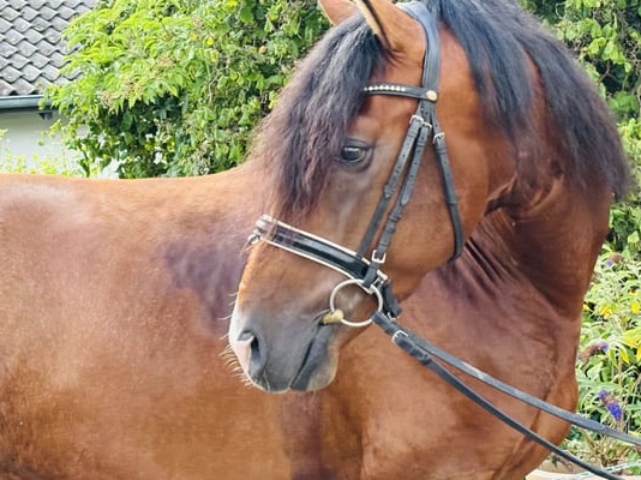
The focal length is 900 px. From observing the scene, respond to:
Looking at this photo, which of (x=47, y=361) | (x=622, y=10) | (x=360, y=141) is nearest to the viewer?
(x=360, y=141)

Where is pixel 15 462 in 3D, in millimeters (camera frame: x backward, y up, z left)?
(-2381, -583, 799)

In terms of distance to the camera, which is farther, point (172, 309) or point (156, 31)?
point (156, 31)

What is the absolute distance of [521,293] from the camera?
239cm

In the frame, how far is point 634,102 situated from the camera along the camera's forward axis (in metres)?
5.33

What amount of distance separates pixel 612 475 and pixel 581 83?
1048 mm

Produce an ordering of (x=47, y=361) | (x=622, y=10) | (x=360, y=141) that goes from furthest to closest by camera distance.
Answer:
1. (x=622, y=10)
2. (x=47, y=361)
3. (x=360, y=141)

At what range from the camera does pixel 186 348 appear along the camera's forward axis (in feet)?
7.65

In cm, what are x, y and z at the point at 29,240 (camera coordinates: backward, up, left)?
(-236, 0, 75)

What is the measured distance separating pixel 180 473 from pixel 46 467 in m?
0.35

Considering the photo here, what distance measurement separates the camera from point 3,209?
2.39 metres

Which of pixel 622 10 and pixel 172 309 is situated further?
pixel 622 10

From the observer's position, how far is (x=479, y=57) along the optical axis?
2.08m

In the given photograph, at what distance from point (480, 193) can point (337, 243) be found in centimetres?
38

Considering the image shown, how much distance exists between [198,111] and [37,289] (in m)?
3.47

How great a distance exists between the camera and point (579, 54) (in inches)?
211

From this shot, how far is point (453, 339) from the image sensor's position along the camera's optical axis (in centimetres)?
233

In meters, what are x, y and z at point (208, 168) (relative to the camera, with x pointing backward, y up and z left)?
(-5.85, 0.46, 0.72)

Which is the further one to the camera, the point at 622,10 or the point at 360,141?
the point at 622,10

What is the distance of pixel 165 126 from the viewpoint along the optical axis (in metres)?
6.52

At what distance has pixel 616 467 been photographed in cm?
390

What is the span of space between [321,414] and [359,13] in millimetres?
1011

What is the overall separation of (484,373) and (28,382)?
1.15 meters
